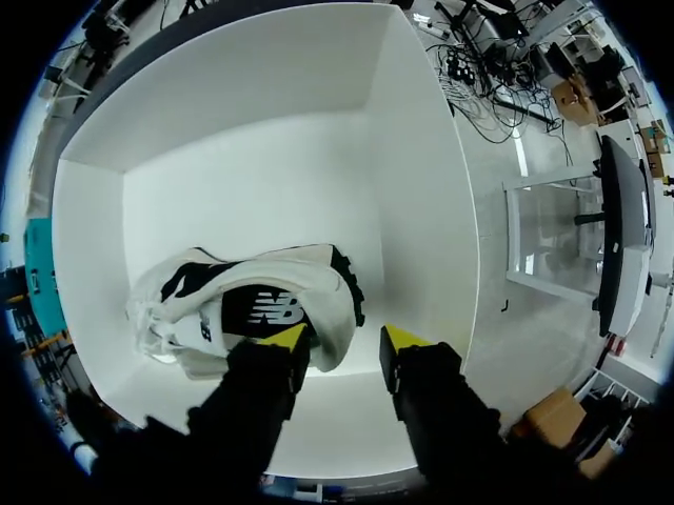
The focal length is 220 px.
Operator: Given pixel 524,316 and pixel 472,219, return the one closer to the camera. Answer in JSON.
Robot: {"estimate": "pixel 472,219"}
Operator: What is the true 3D distance from pixel 265,183 to pixel 329,378 in m? Answer in JSON.
Robot: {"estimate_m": 0.221}
Operator: farther from camera: pixel 265,183 or pixel 328,357? Answer in JSON.
Robot: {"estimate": "pixel 265,183"}
Operator: So how far is pixel 524,316 from pixel 256,127 in m? Answer in JSON.
Robot: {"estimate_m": 1.707}
Operator: What depth would a depth sensor at the camera report for pixel 256,127 in m? Answer in JSON.
Robot: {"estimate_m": 0.205}
Operator: Please report the distance between the lens and pixel 329,378. (Unit: m) Answer in JSON.
Robot: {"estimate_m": 0.217}
Operator: Where along the depth axis is pixel 167,141, counting from the camera in m? Answer in JSON.
Robot: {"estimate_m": 0.182}
